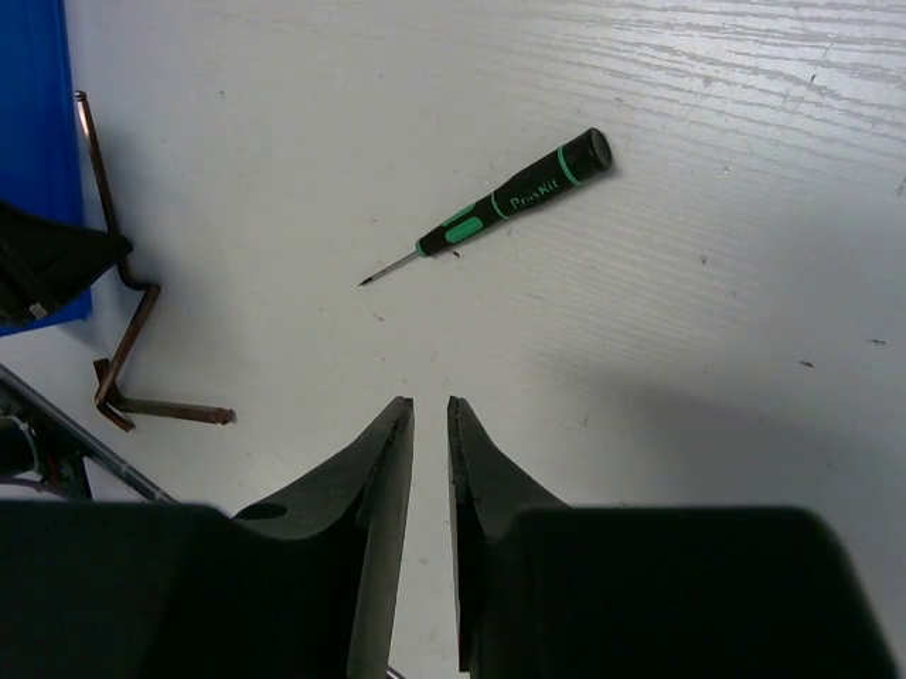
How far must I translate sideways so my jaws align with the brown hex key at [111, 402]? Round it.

Left 0.30 m

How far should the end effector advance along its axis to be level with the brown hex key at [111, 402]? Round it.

0.18 m

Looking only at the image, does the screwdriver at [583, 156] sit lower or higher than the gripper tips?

Higher

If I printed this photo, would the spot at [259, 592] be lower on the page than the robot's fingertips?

Yes

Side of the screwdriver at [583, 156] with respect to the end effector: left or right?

Right

